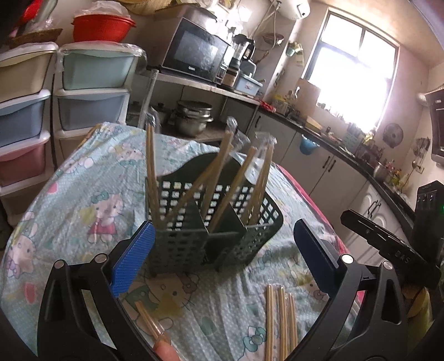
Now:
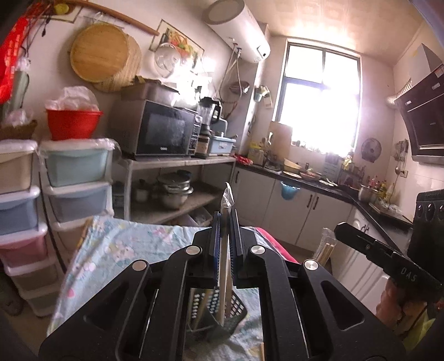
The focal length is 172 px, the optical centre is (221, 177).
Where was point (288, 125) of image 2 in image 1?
[316, 86]
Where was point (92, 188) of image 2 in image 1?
[108, 93]
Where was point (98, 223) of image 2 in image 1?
[107, 126]
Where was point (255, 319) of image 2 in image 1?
[276, 250]
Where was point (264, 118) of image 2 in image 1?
[293, 73]
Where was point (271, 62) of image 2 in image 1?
[308, 24]
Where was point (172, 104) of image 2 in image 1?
[207, 29]
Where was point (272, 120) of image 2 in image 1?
[301, 77]
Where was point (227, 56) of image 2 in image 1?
[265, 6]
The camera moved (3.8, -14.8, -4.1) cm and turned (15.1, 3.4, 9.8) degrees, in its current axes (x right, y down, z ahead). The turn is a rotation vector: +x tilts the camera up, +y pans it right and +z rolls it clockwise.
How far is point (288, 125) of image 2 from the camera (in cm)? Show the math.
Match in image 1: (316, 86)
Lens distortion: too large to triangulate
Estimated depth: about 194.6 cm
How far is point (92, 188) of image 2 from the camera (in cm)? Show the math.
Match in image 1: (108, 93)
Lens distortion: too large to triangulate
Estimated depth: about 53.7 cm
